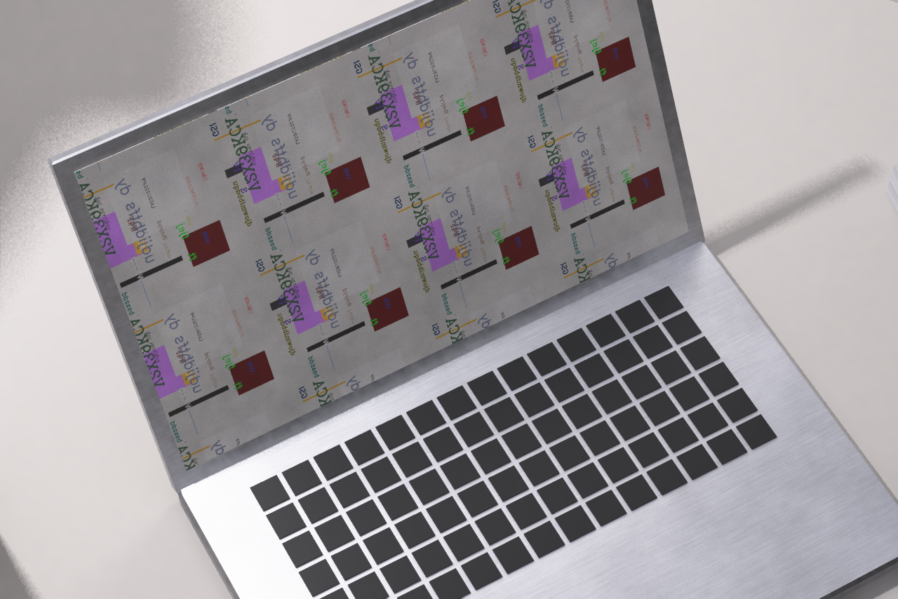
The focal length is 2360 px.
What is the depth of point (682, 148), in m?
1.313
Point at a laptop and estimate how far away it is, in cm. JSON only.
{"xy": [463, 327], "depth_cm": 129.6}
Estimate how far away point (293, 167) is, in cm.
121.3
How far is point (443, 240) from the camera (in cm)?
126.9
